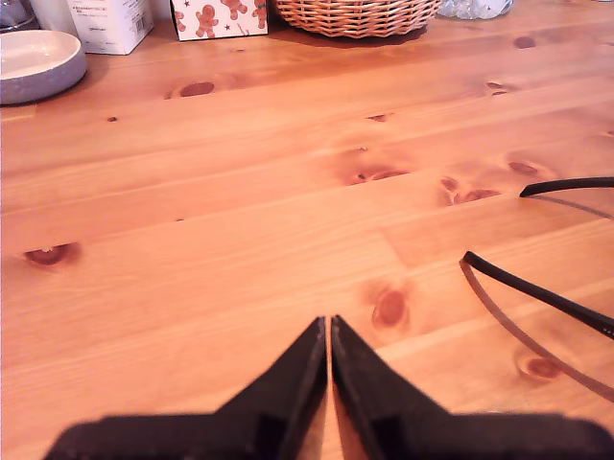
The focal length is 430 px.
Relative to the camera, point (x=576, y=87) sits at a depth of 0.46 m.
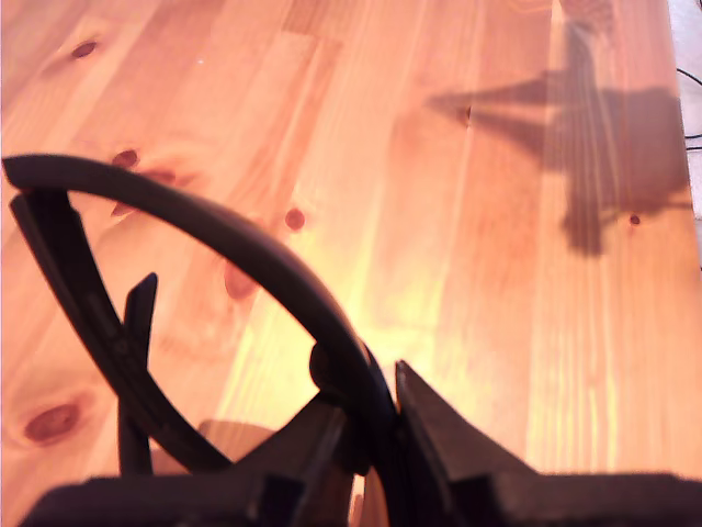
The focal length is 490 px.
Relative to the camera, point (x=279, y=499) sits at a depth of 0.06 m.
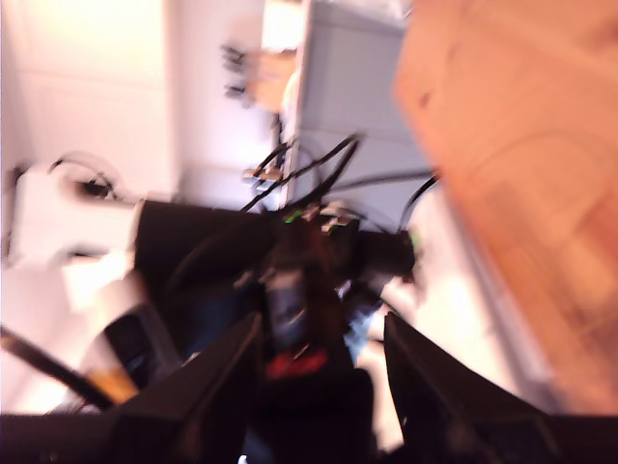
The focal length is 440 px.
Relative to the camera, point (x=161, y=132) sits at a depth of 2.24 m.
